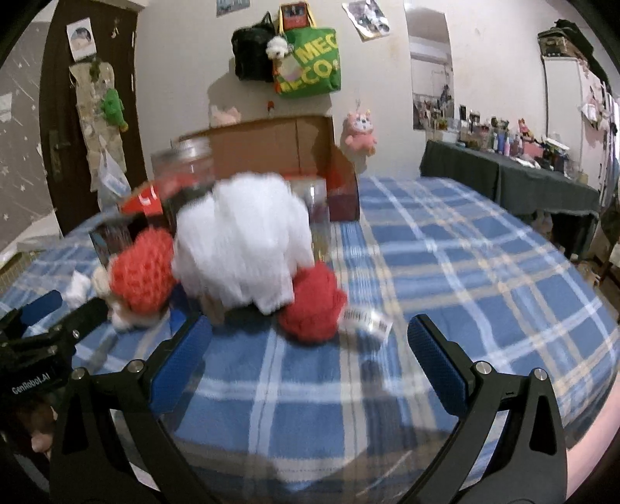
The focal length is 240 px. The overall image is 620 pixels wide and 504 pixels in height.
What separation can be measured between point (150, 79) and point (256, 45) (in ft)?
2.71

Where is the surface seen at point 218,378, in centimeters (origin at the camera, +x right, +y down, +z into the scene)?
(-5.4, 8.0, 12.2)

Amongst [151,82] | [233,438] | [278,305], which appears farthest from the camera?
[151,82]

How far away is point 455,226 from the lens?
270mm

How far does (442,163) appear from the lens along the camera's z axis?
1049mm

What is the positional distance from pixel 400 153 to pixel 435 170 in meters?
0.24

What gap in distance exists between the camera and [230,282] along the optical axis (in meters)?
0.12

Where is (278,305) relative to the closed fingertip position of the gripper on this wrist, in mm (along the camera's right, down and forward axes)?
(-19, -1, 11)

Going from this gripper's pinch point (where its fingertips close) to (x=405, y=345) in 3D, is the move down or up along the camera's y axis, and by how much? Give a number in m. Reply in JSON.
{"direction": "down", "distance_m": 0.026}

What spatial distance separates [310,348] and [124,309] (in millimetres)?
157

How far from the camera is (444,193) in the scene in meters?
0.39

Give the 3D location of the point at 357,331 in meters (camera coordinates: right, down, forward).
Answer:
(0.033, 0.056, 0.151)

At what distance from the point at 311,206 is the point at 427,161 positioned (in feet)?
4.35

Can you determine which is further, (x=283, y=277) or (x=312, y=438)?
(x=283, y=277)

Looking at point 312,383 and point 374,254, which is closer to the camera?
point 312,383

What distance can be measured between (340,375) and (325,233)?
0.416 ft

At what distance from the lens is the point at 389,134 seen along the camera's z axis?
1.21m

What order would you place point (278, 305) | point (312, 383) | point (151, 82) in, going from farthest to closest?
1. point (151, 82)
2. point (278, 305)
3. point (312, 383)

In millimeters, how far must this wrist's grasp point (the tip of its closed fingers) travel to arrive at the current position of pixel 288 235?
45

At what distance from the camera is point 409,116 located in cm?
114.9

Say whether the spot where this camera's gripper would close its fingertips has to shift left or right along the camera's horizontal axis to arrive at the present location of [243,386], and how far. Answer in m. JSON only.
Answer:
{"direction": "left", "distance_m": 0.039}

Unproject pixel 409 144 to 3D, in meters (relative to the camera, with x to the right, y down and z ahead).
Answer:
(0.597, -0.609, 1.231)

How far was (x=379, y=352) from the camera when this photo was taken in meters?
0.13

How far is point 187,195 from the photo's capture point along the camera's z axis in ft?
0.56

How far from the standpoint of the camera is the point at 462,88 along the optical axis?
100.3cm

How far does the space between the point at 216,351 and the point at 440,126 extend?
1496 millimetres
